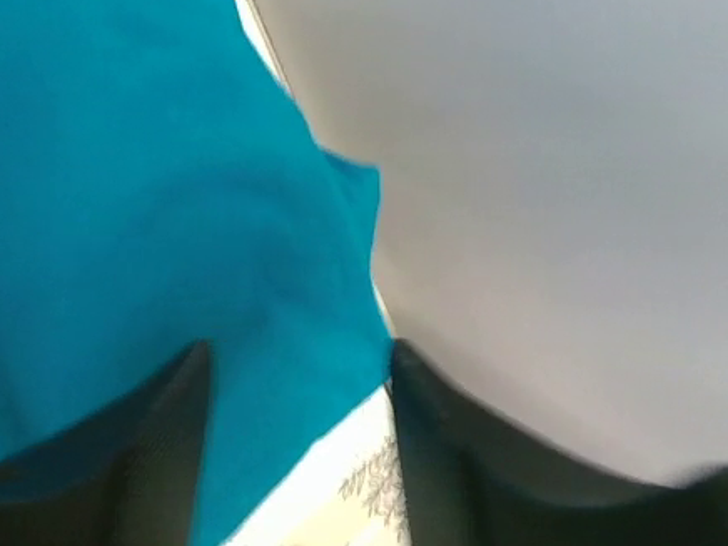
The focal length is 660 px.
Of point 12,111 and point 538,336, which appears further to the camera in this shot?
point 538,336

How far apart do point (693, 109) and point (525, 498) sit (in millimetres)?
114

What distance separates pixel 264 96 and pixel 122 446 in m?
0.11

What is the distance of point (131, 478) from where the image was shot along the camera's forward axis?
0.08 metres

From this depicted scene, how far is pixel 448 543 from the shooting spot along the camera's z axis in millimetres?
90

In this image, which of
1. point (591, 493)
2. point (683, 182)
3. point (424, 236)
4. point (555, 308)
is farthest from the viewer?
point (424, 236)

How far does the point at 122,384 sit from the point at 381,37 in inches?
4.85

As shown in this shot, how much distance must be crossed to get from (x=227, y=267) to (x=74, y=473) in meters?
0.10

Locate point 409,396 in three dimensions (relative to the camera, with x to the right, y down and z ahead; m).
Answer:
(0.008, 0.022, 0.120)

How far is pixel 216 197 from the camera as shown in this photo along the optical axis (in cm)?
16.0

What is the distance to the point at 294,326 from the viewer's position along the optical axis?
17.8cm

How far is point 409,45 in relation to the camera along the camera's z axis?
19.1 cm

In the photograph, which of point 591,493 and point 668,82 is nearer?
point 591,493

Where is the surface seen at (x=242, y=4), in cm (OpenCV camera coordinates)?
(-3.6, -8.1, 19.3)

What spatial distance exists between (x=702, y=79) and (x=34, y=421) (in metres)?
0.16

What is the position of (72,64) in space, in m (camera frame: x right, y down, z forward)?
(-0.066, -0.047, 0.142)

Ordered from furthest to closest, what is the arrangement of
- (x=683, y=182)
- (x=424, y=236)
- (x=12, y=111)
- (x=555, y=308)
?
1. (x=424, y=236)
2. (x=555, y=308)
3. (x=683, y=182)
4. (x=12, y=111)

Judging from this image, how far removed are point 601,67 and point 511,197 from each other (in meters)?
0.05

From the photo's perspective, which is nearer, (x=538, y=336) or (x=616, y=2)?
(x=616, y=2)

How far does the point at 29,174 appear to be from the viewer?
13.8 cm

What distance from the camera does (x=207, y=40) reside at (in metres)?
0.16

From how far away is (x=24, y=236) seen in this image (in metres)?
0.14

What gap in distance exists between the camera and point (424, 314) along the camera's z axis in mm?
246
